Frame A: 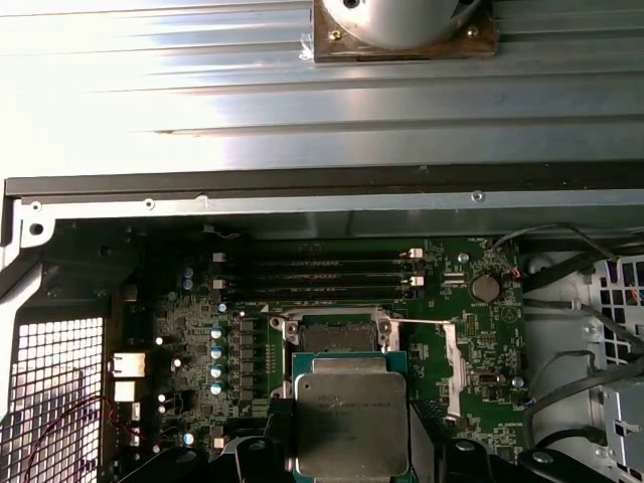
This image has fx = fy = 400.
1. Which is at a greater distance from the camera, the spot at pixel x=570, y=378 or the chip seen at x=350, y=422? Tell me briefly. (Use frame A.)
The spot at pixel x=570, y=378 is deeper.
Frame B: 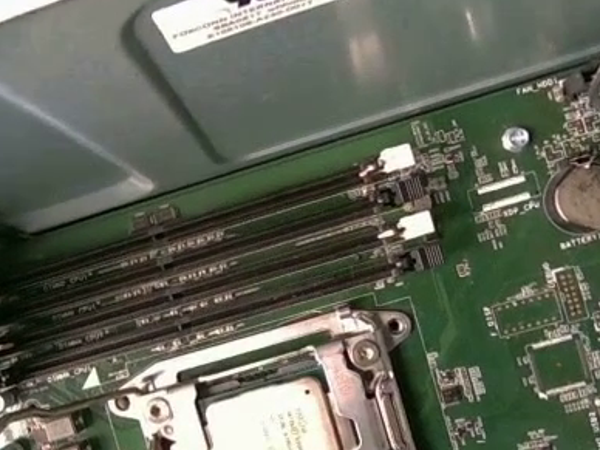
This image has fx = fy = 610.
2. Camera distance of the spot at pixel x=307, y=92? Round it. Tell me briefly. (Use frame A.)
It's 14 in away.
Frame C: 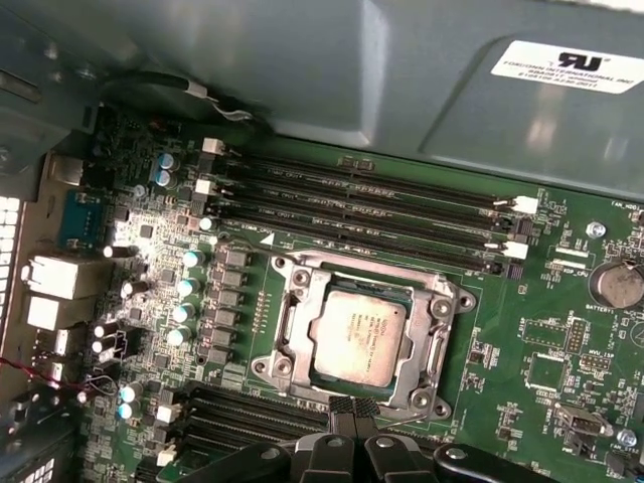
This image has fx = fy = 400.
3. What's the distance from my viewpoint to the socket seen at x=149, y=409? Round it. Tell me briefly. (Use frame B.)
Its depth is about 8 in.
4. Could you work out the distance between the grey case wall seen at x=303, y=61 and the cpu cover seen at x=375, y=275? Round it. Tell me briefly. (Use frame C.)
It comes to 4 in.
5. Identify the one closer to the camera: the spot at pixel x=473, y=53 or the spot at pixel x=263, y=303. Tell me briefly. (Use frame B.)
The spot at pixel x=473, y=53 is the nearer one.
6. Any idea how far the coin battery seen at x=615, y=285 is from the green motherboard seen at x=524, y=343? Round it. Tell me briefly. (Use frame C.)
About 2 in.
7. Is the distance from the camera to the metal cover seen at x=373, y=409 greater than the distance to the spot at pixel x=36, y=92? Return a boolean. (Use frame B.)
True
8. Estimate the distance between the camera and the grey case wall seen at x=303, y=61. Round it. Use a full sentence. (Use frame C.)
The grey case wall seen at x=303, y=61 sits about 5 in away.
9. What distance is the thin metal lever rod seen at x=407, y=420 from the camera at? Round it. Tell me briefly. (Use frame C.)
I'd estimate 8 in.
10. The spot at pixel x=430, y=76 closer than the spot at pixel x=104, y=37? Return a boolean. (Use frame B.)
False
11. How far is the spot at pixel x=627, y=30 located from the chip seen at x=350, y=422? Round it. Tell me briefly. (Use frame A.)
Approximately 16 in.
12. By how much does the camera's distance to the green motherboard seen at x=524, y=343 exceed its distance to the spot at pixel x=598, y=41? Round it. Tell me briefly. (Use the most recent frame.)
About 5 in further away.
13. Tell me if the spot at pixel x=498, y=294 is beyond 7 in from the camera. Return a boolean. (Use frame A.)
True
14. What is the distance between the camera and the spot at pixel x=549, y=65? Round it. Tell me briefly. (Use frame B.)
Roughly 8 in from the viewpoint.
